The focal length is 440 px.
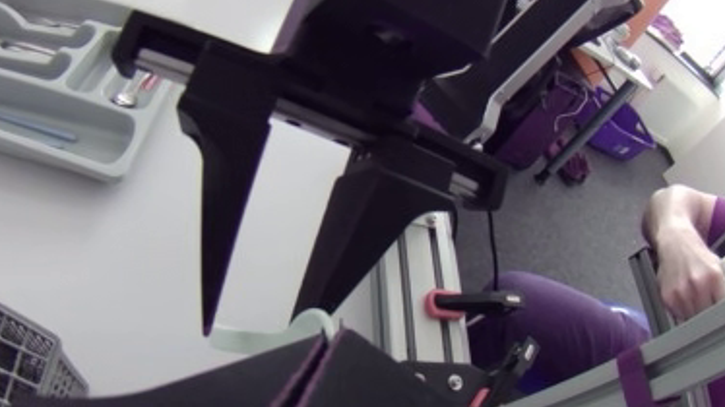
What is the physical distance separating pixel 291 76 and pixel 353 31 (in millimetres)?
27

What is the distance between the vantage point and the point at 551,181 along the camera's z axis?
207.0cm

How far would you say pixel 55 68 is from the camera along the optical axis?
424mm

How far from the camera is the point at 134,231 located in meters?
0.39

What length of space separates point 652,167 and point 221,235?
11.811ft

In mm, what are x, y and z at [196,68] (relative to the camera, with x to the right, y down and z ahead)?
(-53, -44, 129)

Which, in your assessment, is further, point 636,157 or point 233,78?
point 636,157

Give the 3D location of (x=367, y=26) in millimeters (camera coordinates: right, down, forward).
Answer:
(2, -50, 117)

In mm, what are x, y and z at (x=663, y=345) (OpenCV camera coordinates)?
(144, 65, 165)

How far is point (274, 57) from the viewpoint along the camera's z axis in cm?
13.9

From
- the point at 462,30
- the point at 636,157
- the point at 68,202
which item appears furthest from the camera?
the point at 636,157

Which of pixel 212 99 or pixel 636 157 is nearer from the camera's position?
pixel 212 99

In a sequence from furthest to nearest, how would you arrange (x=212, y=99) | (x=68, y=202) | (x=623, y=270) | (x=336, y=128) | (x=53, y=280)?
1. (x=623, y=270)
2. (x=68, y=202)
3. (x=53, y=280)
4. (x=336, y=128)
5. (x=212, y=99)

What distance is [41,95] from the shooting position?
15.12 inches

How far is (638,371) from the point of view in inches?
6.79

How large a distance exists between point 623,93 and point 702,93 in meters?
1.92

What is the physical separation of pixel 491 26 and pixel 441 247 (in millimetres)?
383

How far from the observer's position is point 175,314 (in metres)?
0.36

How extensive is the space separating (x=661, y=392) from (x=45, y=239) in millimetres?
482

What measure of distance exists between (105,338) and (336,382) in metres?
0.34

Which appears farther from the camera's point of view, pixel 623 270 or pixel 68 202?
pixel 623 270

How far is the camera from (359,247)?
0.493 feet

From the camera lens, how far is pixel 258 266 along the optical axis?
419 mm
